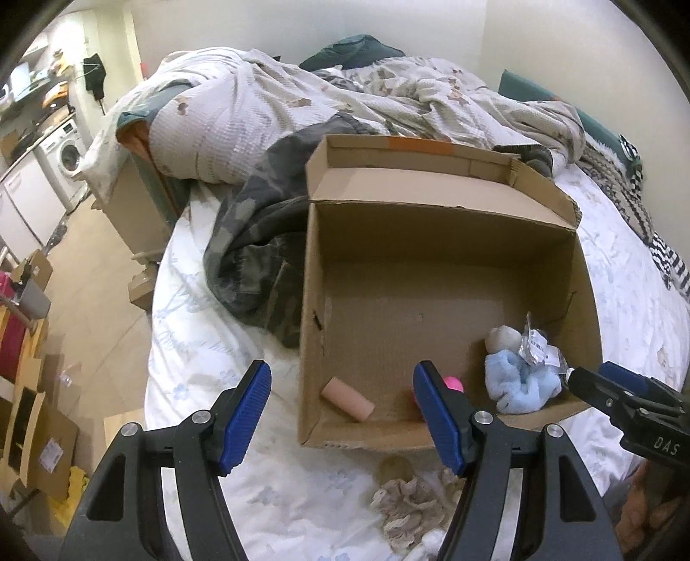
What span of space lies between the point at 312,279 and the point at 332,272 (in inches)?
3.83

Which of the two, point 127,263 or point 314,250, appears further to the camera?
point 127,263

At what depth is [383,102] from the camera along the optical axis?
1.565ft

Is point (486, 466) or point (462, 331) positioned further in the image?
point (462, 331)

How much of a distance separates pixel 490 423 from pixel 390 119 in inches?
23.03

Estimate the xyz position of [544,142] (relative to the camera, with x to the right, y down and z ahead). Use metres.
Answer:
(0.647, -0.482, 0.559)

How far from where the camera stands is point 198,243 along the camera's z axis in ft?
1.219

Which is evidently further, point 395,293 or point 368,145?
point 368,145

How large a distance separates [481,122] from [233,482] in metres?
0.665

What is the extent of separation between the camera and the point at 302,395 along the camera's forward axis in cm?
16.2

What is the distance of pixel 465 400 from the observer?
0.084m

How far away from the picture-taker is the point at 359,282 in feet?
0.974

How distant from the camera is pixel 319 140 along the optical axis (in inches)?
13.77

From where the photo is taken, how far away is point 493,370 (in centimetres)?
22.5

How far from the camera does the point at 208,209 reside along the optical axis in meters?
0.414

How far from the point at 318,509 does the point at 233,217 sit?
32.0 centimetres

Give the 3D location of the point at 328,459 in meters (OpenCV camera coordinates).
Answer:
(-0.013, 0.155, 0.214)

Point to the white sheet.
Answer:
(613, 267)
